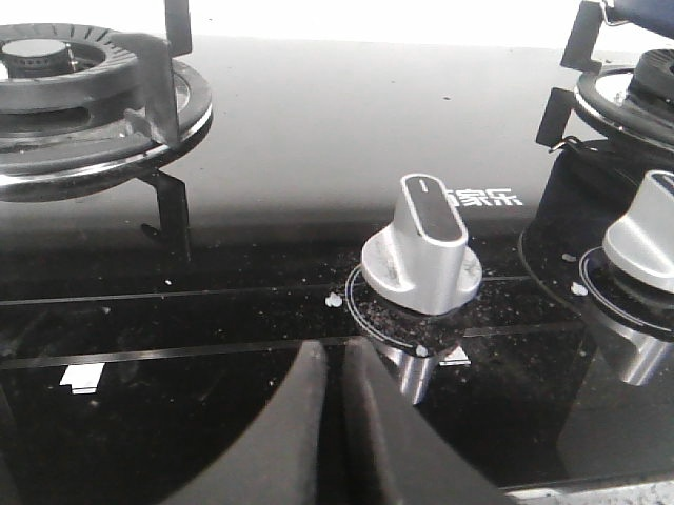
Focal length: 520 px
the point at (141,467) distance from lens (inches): 5
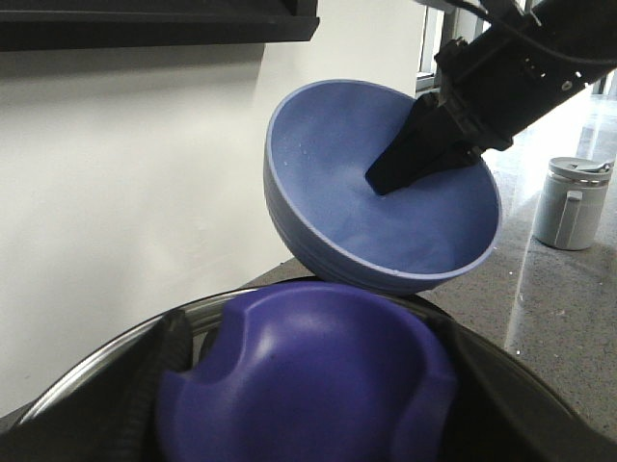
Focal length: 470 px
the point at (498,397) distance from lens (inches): 3
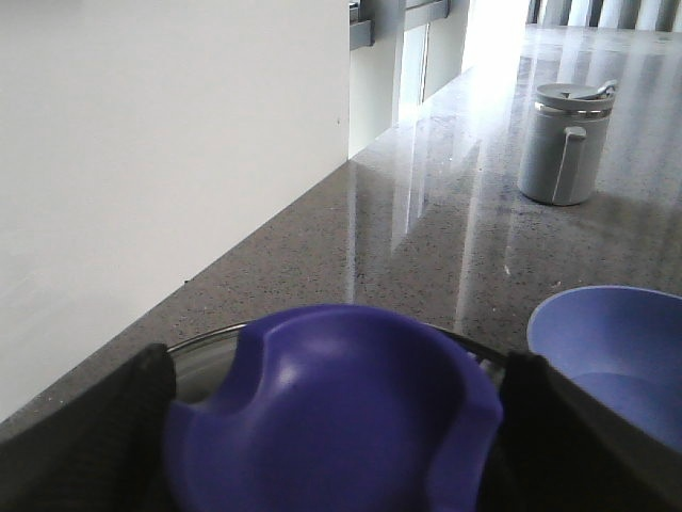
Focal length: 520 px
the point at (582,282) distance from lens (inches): 19
